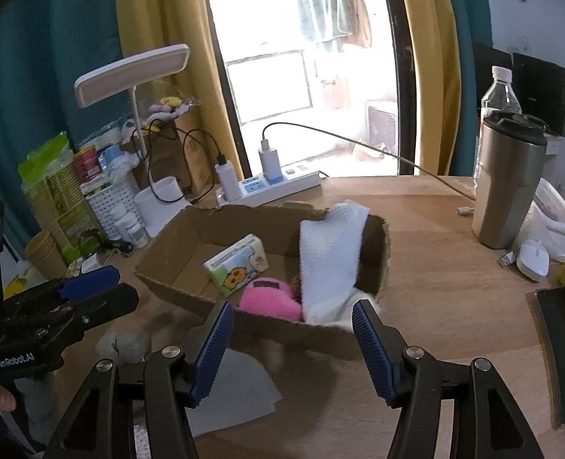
deeper object, pixel x=421, y=58 vs pixel x=88, y=197	pixel x=421, y=58
pixel x=326, y=52 distance from viewpoint (centimetres)	131
pixel x=360, y=211 camera distance (centimetres)	22
pixel x=104, y=119 vs pixel x=297, y=373 farther	pixel x=104, y=119
